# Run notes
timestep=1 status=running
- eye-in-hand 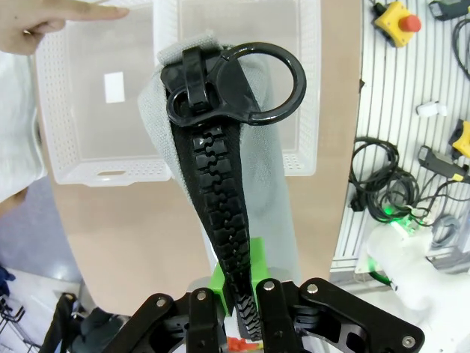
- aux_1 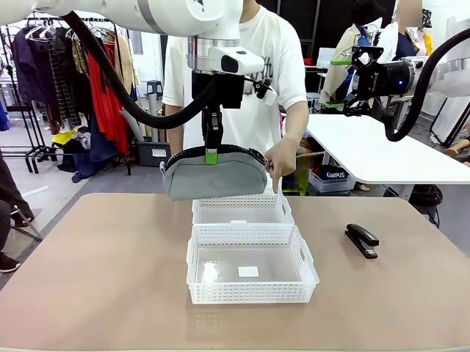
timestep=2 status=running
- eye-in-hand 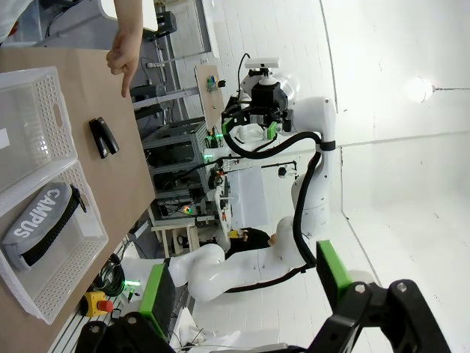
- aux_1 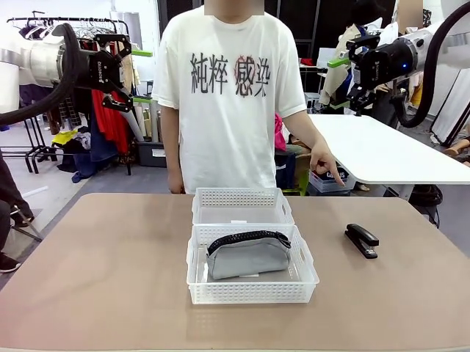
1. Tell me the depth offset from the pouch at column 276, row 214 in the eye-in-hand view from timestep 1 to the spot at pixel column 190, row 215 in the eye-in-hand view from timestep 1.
Around 33.0 cm
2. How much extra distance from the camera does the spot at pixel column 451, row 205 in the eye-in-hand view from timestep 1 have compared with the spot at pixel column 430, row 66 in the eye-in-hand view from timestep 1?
Around 13.3 cm
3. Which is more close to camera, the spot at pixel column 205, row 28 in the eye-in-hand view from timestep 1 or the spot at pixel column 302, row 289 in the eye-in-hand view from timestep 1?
The spot at pixel column 302, row 289 in the eye-in-hand view from timestep 1
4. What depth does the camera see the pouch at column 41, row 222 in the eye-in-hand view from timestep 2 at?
Around 41.5 cm
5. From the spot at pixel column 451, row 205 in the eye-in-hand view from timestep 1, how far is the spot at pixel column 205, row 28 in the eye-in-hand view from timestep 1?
Around 80.2 cm
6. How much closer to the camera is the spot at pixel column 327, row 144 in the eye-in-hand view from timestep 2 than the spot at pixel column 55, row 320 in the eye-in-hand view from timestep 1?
84.9 cm
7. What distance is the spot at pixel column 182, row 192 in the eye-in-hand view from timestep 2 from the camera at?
Around 280.6 cm
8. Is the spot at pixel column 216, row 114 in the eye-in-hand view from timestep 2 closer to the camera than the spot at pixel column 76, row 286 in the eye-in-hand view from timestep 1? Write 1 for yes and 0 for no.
0
